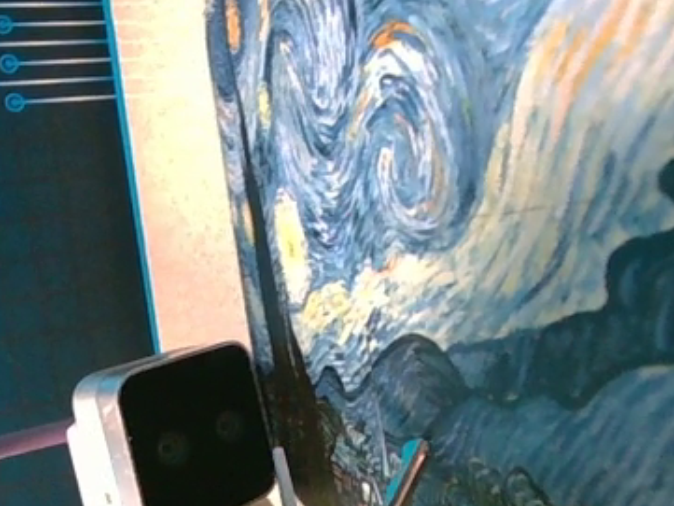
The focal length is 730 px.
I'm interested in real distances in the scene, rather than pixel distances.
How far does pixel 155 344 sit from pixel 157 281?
4.88 inches

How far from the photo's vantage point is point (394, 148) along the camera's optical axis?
94 mm

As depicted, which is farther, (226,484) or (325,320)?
(226,484)

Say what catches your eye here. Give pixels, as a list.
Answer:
- key (398, 488)

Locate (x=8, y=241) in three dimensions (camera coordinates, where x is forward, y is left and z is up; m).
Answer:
(0.694, 0.318, 0.011)

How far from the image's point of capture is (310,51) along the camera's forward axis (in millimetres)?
116

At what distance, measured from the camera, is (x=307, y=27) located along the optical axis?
115mm

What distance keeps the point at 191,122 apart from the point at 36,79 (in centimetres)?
31.0

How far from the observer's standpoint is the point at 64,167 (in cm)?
71.9

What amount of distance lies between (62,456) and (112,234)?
22.9 centimetres

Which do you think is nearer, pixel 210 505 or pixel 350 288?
pixel 350 288

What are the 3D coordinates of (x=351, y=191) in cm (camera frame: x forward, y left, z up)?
(10.7, -0.2, 0.9)

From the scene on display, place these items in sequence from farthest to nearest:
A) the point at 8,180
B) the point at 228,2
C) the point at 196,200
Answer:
1. the point at 8,180
2. the point at 196,200
3. the point at 228,2

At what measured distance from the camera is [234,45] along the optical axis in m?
0.17

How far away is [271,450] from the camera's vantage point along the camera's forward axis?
0.631ft

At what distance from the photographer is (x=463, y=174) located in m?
0.08

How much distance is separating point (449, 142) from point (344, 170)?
0.097 ft

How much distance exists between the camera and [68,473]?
0.71 meters
